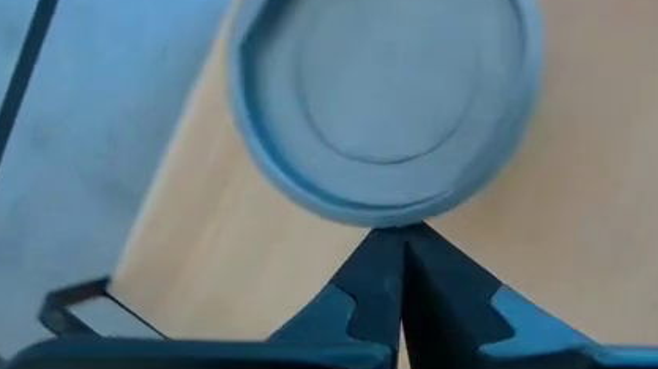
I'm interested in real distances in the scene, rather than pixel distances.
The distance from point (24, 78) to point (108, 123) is 0.36 m.
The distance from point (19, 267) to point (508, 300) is 1.90 m.
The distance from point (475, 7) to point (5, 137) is 1.88 m.
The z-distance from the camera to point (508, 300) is 0.07 m.
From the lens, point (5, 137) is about 1.65 m away.
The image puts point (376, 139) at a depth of 0.10 m.
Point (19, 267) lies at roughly 1.66 m from the camera.
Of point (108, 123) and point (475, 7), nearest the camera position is point (475, 7).
